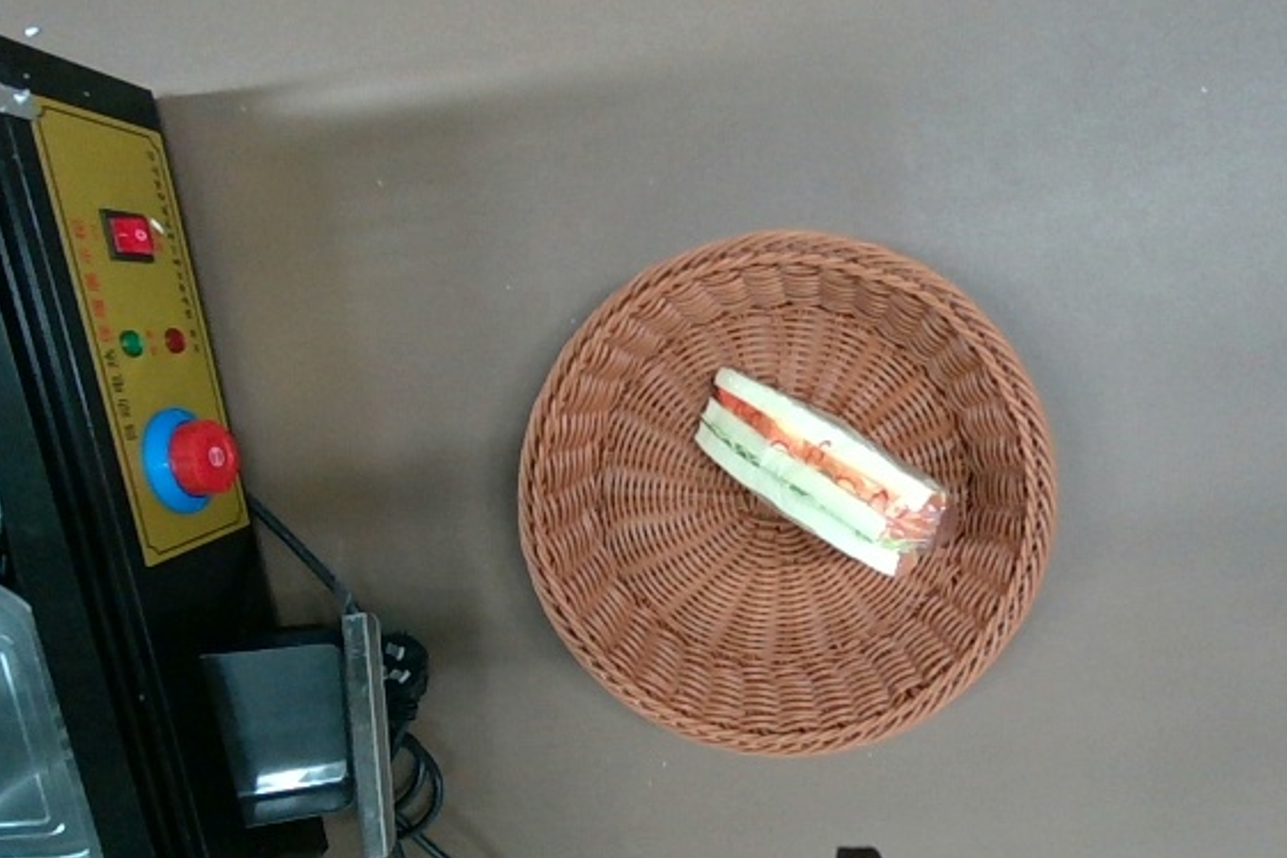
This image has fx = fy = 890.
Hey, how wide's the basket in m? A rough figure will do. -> 0.29
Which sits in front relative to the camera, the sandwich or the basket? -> sandwich
